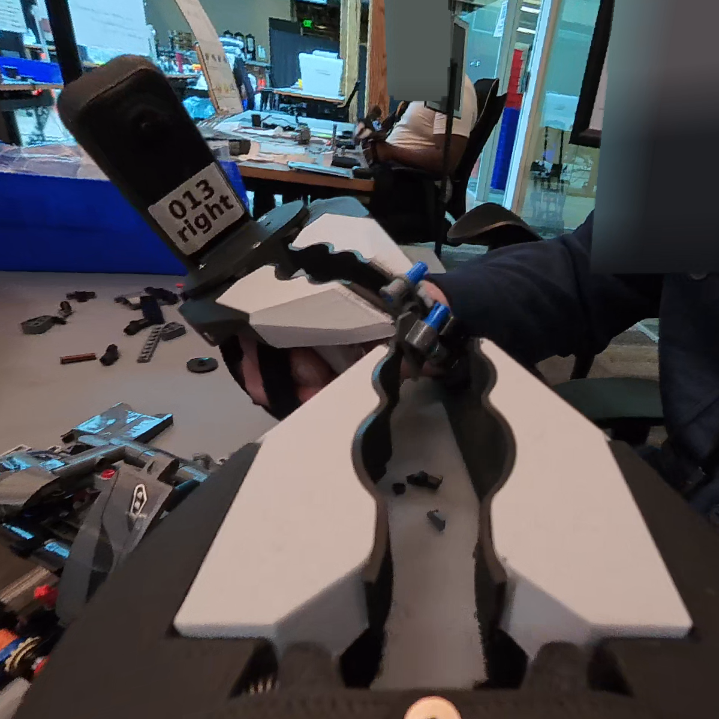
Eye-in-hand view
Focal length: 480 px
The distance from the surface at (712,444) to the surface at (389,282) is 0.287 m.
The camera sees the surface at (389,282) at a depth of 0.157 m.
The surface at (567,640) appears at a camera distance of 0.057 m.
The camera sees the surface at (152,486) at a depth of 0.182 m.
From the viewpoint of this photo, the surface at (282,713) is 0.050 m away.
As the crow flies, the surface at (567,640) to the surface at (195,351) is 0.436 m.
